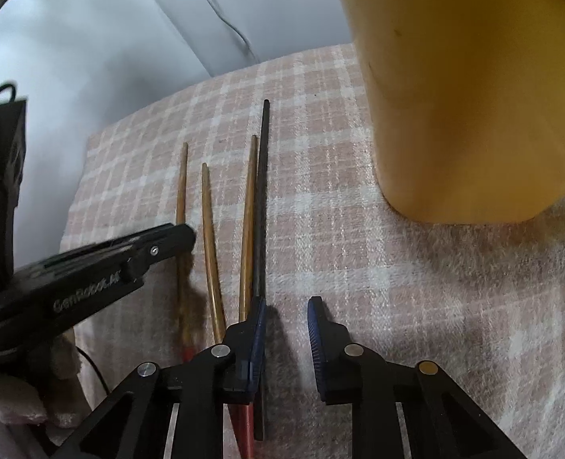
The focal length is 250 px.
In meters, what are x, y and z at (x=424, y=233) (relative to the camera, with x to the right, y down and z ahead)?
(0.076, 0.001, 0.117)

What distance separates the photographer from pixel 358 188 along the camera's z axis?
13.8cm

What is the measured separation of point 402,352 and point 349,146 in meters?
0.126

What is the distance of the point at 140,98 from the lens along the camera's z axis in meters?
0.348

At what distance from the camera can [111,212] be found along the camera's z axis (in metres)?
0.213

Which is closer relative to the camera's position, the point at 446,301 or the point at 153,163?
the point at 446,301

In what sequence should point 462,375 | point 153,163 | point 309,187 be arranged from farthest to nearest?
point 153,163, point 309,187, point 462,375

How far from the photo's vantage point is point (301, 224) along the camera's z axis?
14.2 cm

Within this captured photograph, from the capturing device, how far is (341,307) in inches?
4.65

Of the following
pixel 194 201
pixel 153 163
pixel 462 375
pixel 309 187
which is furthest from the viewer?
pixel 153 163

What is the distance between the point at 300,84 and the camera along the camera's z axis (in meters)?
0.188

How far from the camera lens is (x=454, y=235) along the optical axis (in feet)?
0.361

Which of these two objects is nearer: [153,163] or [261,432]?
[261,432]

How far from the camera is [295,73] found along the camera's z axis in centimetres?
19.6

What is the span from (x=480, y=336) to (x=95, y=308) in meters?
0.200

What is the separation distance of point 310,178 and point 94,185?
284 mm

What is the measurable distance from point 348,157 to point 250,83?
13.8 cm

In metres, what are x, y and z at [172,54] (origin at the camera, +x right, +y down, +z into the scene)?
(-0.216, -0.343, 0.355)

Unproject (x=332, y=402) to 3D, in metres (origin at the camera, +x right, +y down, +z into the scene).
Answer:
(0.016, 0.055, 0.063)

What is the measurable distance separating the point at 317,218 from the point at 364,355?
0.273 ft

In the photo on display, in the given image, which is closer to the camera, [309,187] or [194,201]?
[309,187]

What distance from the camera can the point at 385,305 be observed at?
111mm

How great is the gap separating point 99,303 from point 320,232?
0.423 ft
